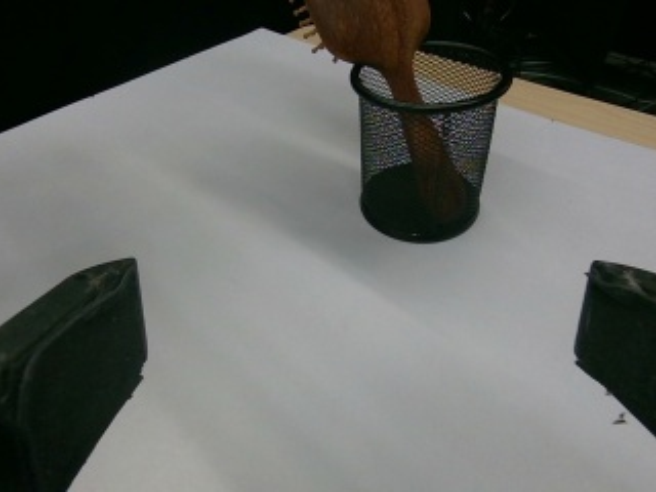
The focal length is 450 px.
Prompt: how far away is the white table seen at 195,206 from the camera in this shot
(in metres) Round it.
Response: The depth is 0.34 m.

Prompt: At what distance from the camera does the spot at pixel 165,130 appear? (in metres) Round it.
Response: 0.42 m or so.

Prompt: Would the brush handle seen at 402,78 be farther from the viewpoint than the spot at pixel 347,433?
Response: Yes

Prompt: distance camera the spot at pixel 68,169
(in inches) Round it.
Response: Its depth is about 15 in.

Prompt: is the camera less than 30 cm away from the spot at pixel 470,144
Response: Yes

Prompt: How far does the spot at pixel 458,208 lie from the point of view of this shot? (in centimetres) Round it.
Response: Roughly 28 cm.

